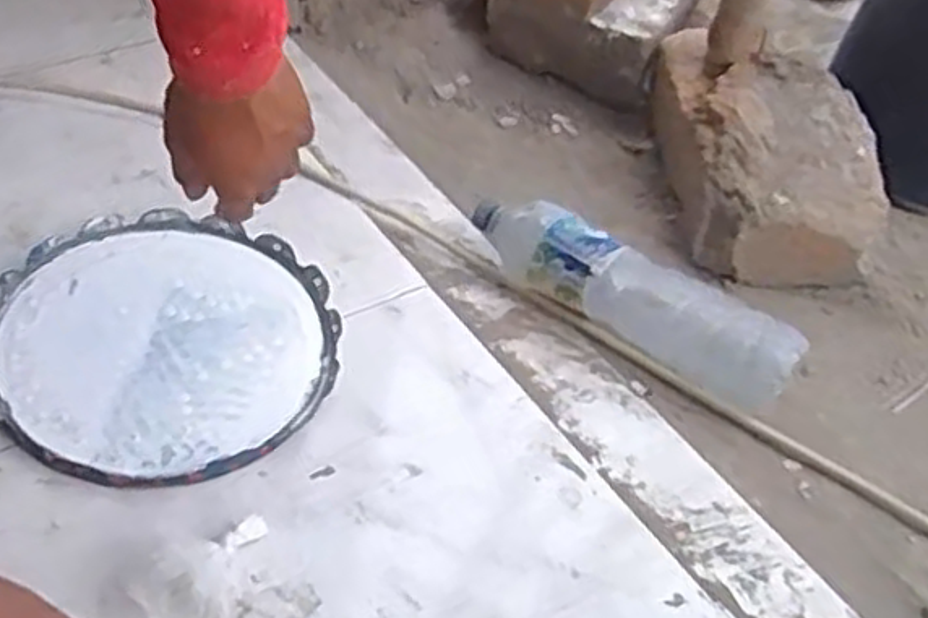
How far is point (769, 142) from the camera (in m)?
0.967
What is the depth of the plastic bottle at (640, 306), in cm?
91.7
